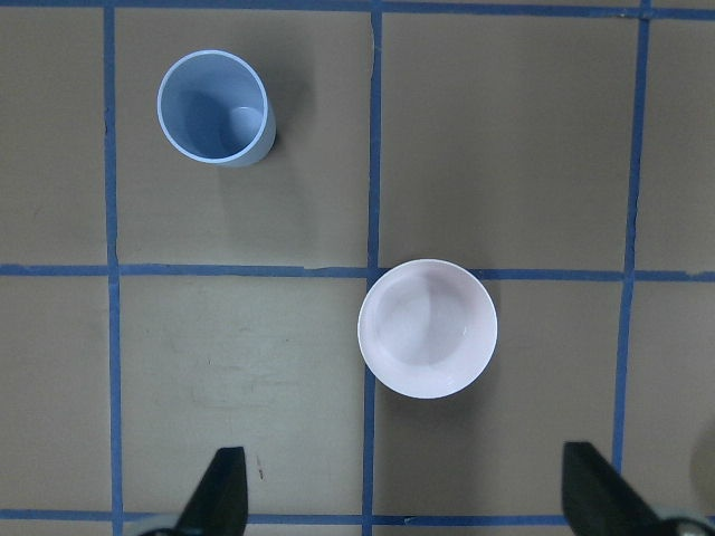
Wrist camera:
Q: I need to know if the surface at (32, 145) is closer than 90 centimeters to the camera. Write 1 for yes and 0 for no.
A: 1
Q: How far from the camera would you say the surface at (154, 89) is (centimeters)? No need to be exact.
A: approx. 48 centimeters
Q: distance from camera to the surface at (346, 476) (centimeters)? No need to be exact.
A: approx. 50 centimeters
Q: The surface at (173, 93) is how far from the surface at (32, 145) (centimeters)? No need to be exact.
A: approx. 18 centimeters
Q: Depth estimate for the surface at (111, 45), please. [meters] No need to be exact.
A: approx. 0.47 meters
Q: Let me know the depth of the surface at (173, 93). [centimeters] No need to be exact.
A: approx. 39 centimeters
